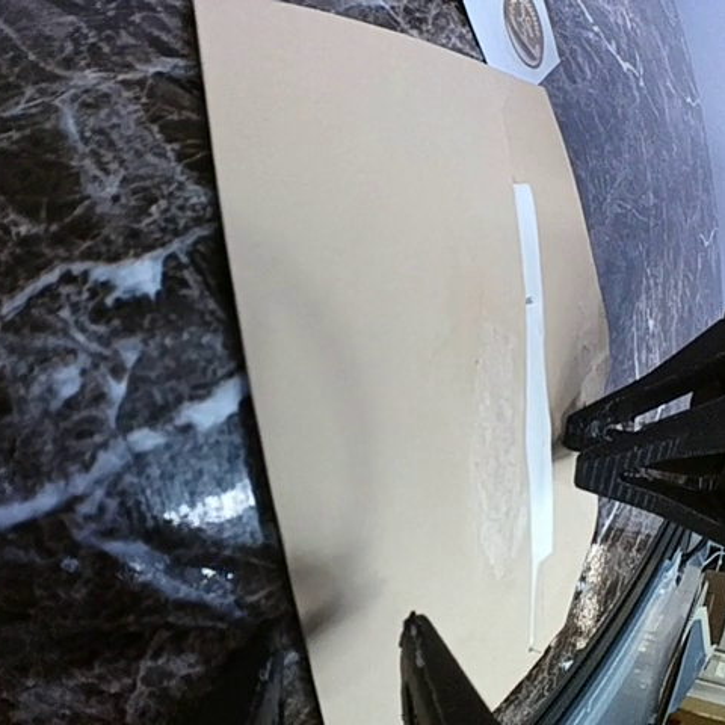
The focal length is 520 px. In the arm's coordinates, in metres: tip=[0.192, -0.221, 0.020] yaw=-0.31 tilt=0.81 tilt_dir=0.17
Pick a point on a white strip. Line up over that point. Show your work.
White strip: at (536, 391)
Spot straight below the gripper: (314, 622)
Error right in the image ≈ 0.095 m
Error up in the image ≈ 0.039 m
Image right, in the arm's axes = (cos(yaw), sin(yaw)) = (cos(-0.31), sin(-0.31)) = (0.952, -0.305)
Image up, in the arm's axes = (-sin(yaw), cos(yaw)) = (0.305, 0.952)
Move = error right × image right + error up × image up = 0.095 × (0.952, -0.305) + 0.039 × (0.305, 0.952) = (0.102, 0.008) m
Target = tip + move = (0.192, -0.221) + (0.102, 0.008) = (0.294, -0.213) m
Distance to move = √(0.102² + 0.008²) = 0.102 m
Already lined up (within 0.02 m)? 0.102 ≥ 0.02, so no
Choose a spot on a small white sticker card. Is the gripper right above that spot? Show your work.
Small white sticker card: at (514, 30)
Spot straight below the gripper: (314, 622)
Error right in the image ≈ 0.093 m
Error up in the image ≈ 0.163 m
Image right, in the arm's axes = (cos(yaw), sin(yaw)) = (cos(-0.31), sin(-0.31)) = (0.952, -0.305)
Image up, in the arm's axes = (-sin(yaw), cos(yaw)) = (0.305, 0.952)
Move = error right × image right + error up × image up = 0.093 × (0.952, -0.305) + 0.163 × (0.305, 0.952) = (0.138, 0.127) m
Target = tip + move = (0.192, -0.221) + (0.138, 0.127) = (0.330, -0.094) m
Distance to move = √(0.138² + 0.127²) = 0.188 m
Lined up (within 0.02 m)? 0.188 ≥ 0.02, so no
